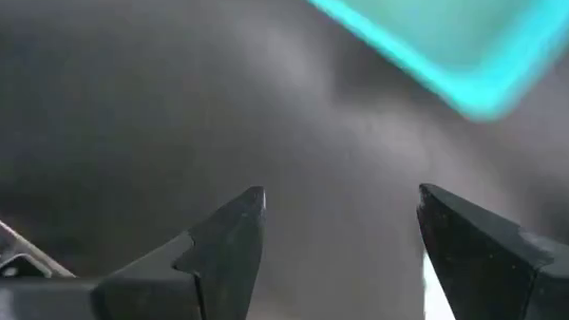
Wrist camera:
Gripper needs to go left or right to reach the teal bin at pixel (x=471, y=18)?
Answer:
Right
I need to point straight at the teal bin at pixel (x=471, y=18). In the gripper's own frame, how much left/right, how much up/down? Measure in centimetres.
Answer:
9.5 centimetres right; 5.5 centimetres up
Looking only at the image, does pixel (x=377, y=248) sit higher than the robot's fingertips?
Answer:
No
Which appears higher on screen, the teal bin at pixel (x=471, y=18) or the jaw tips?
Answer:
The teal bin at pixel (x=471, y=18)
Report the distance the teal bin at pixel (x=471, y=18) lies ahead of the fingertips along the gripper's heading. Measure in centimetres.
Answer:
15.4 centimetres
